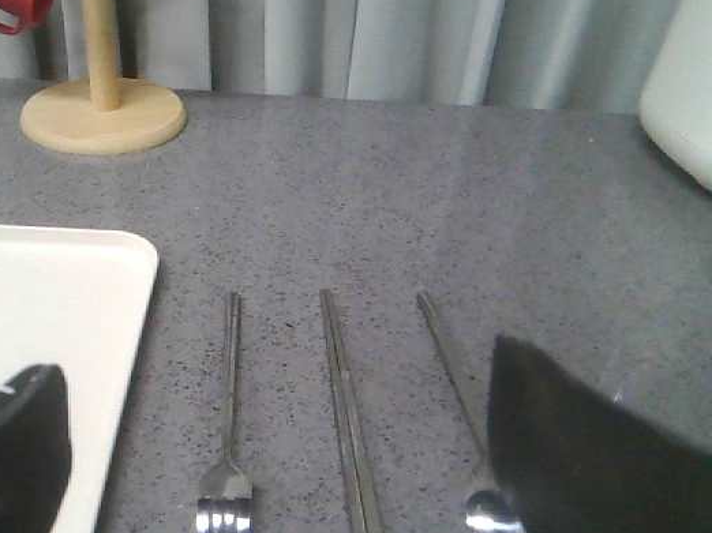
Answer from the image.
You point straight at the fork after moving 2.5 centimeters left and 15.3 centimeters down.
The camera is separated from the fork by 31.3 centimeters.
